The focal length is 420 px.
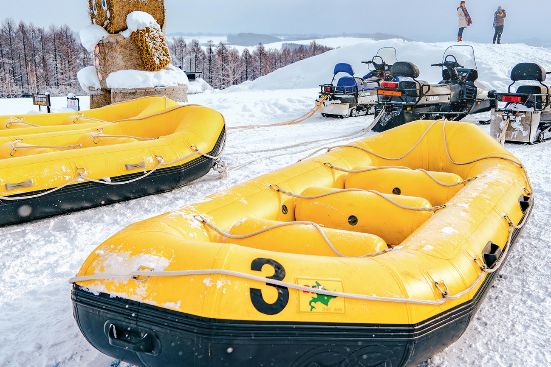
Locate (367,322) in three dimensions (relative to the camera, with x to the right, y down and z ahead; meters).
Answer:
(0.35, 0.54, 1.67)

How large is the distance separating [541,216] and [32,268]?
413cm

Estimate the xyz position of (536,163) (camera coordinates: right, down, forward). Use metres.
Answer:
(3.28, -0.26, 5.46)

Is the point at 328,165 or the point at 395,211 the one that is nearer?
the point at 395,211

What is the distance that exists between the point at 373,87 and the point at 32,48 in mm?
32122

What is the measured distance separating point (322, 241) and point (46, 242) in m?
2.41

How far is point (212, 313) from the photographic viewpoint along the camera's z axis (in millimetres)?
1587

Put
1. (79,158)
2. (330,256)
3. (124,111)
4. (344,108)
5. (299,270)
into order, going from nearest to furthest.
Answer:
(299,270) → (330,256) → (79,158) → (124,111) → (344,108)

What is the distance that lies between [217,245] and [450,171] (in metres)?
2.74

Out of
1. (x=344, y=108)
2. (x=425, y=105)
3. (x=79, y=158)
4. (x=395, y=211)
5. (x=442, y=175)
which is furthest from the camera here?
(x=344, y=108)

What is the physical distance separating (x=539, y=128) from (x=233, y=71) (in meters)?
34.5

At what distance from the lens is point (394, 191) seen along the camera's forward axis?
323 cm

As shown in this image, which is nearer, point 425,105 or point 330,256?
point 330,256

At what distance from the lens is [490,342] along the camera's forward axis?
7.25 ft

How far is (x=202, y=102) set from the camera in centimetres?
1212

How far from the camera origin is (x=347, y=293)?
1678mm

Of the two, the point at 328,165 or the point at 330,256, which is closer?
the point at 330,256

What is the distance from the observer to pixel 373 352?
1.70 meters

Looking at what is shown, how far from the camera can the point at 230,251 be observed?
5.78 ft

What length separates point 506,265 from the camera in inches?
117

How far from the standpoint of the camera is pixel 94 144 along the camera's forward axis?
192 inches

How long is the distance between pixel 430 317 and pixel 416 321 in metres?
0.10

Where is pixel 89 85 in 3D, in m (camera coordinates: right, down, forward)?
(-4.00, -2.10, 8.89)
